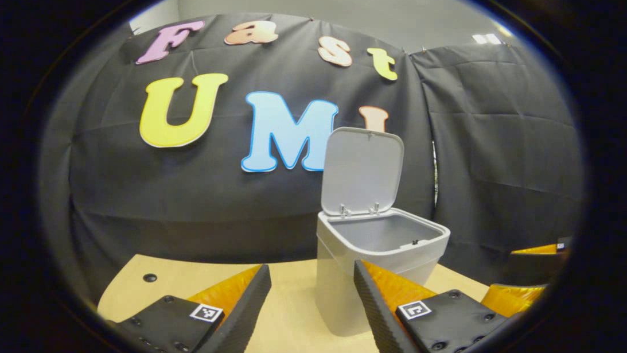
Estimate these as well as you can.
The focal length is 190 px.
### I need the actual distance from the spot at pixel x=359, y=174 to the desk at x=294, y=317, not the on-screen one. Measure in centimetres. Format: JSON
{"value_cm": 43.4}

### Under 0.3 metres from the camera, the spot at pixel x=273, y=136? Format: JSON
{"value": false}

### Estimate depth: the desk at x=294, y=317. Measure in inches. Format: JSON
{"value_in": 13.0}

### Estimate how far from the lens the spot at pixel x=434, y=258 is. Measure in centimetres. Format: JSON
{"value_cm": 22.7}

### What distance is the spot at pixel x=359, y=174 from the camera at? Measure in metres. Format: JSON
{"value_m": 0.387}

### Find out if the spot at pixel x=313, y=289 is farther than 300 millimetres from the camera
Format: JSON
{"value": true}

